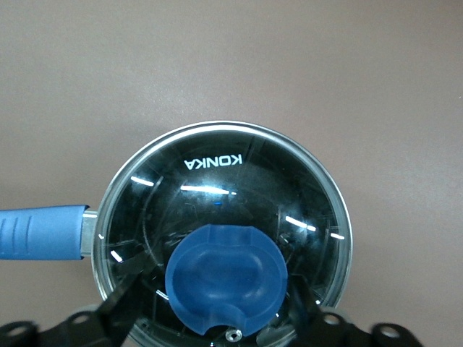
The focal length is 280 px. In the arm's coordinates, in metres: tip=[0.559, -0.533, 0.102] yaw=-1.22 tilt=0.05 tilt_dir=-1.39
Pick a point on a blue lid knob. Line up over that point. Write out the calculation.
Blue lid knob: at (226, 278)
Spot straight below the gripper: (216, 282)
Gap right in the image: about 0.006 m
Gap up in the image: about 0.015 m
Image right, in the arm's axes = (cos(yaw), sin(yaw)) = (cos(-1.22), sin(-1.22)) = (0.344, -0.939)
Image up, in the arm's axes = (-sin(yaw), cos(yaw)) = (0.939, 0.344)
Move = gap right * image right + gap up * image up = 0.006 * (0.344, -0.939) + 0.015 * (0.939, 0.344) = (0.016, 0.000) m
Goal = tip + move = (0.559, -0.533) + (0.016, 0.000) = (0.575, -0.533) m
Distance to move = sqrt(0.016^2 + 0.000^2) = 0.016 m
Lined up before moving (within 0.02 m)? 0.016 < 0.02, so yes
